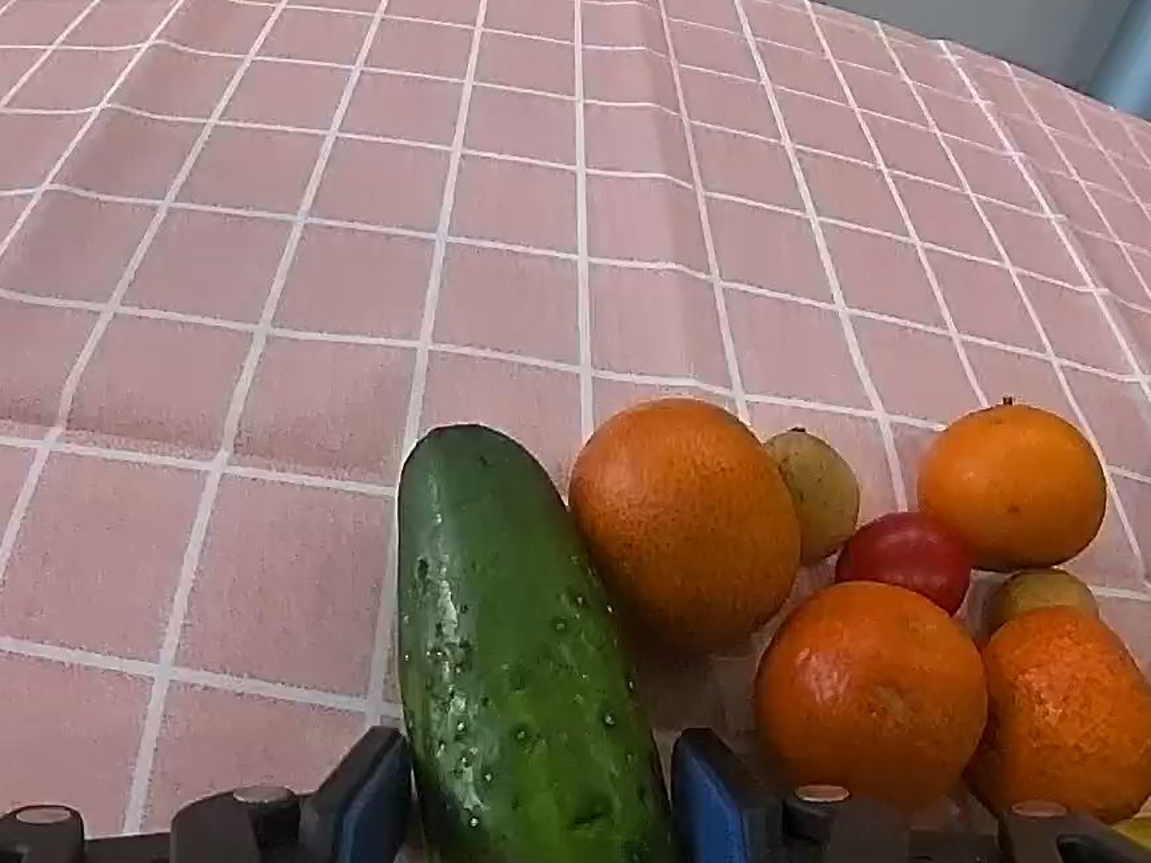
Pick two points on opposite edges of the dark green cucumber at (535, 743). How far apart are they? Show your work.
Actual span: about 3.6 cm
Edge pixels: (417, 780), (645, 710)
Span in the image = sqrt((645 - 417)^2 + (780 - 710)^2) = 239 px
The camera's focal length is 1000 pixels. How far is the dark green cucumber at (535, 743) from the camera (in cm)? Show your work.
Depth = focal length * actual span / span in the image = 1000 * 3.6 / 239 = 15.1 cm
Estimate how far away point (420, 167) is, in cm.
28.4
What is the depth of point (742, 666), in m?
0.195
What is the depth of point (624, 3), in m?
0.390
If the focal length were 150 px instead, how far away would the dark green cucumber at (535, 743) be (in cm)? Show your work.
Depth = focal length * actual span / span in the image = 150 * 3.6 / 239 = 2.3 cm
